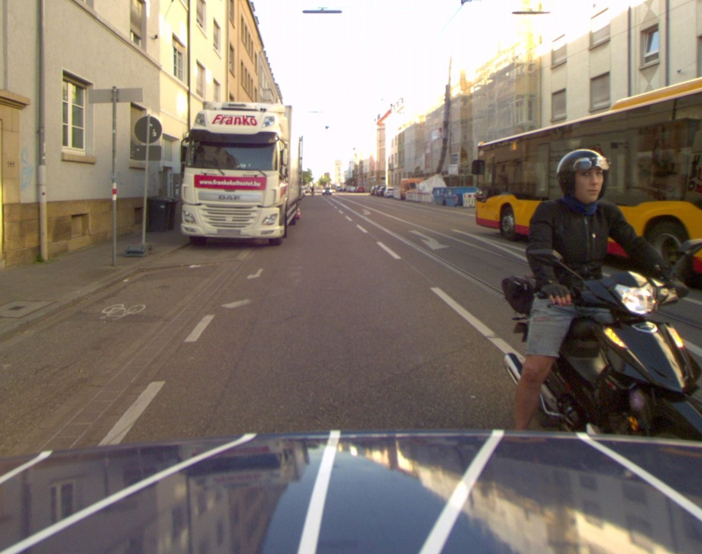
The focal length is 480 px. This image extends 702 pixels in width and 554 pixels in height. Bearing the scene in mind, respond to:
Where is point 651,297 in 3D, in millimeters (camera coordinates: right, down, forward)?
(1462, 86, 2460)

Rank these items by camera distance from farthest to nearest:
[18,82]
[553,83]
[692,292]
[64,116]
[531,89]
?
[531,89] > [553,83] > [64,116] > [18,82] > [692,292]

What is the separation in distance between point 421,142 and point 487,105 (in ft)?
78.3

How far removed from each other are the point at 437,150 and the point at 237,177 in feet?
135

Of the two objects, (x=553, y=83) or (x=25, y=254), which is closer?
(x=25, y=254)

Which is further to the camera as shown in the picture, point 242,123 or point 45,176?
point 242,123

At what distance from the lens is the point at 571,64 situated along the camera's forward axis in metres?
26.3

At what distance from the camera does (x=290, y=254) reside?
1177 cm

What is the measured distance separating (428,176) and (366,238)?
40.8 meters

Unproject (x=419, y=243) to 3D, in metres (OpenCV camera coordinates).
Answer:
(1.85, -0.95, 13.38)

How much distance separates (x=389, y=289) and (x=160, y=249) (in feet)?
22.8

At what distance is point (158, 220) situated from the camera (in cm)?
1454

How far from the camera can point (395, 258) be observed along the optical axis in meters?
10.9

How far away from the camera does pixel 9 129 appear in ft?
25.5

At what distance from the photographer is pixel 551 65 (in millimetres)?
28552

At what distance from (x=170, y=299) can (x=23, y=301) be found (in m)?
1.92

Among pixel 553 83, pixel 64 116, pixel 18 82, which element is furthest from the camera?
pixel 553 83

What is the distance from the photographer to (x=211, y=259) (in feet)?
35.9

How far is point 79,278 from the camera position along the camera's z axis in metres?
8.15

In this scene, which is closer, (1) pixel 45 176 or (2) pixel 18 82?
(2) pixel 18 82

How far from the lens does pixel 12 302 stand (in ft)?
21.5

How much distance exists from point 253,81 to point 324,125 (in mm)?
10172

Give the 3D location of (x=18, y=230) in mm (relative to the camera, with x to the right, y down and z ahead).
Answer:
(-5868, -828, 8275)
